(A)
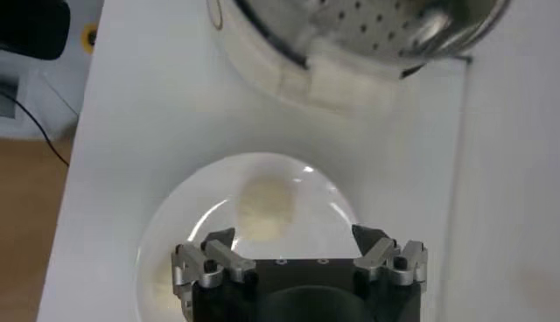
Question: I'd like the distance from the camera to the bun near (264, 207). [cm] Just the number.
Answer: 40.2

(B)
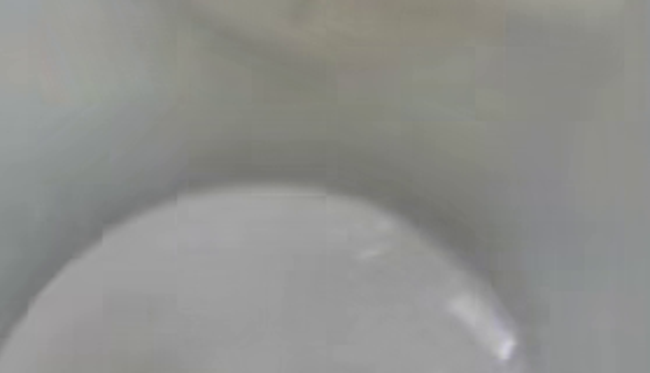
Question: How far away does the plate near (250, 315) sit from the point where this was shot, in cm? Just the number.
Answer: 39.2

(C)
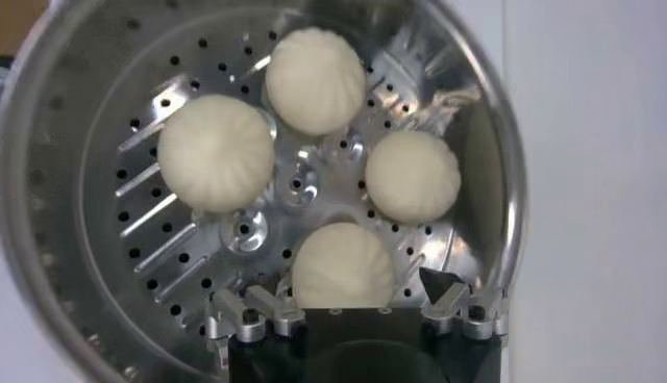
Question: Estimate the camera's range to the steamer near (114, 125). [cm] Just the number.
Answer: 22.9

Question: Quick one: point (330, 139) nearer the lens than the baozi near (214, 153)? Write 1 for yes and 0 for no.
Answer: 0

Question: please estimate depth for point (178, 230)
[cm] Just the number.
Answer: 23.5

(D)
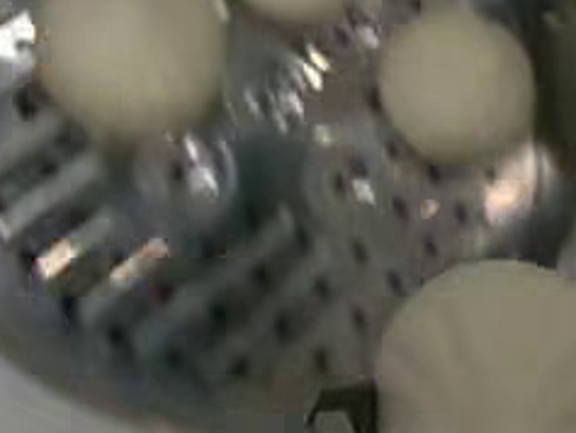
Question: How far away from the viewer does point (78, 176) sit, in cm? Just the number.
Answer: 36.2

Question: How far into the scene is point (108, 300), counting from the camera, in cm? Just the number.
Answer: 35.4

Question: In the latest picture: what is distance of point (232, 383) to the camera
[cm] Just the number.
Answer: 35.6

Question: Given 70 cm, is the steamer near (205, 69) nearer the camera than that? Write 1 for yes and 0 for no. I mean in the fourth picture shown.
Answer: 1

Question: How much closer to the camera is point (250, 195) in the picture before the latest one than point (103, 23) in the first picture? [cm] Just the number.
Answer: 13.9

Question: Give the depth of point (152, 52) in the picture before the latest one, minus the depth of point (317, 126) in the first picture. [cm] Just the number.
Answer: -19.8

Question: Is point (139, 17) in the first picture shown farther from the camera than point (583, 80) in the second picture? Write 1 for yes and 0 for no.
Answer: 0

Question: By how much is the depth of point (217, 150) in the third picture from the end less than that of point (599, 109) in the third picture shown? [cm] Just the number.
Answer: 14.5

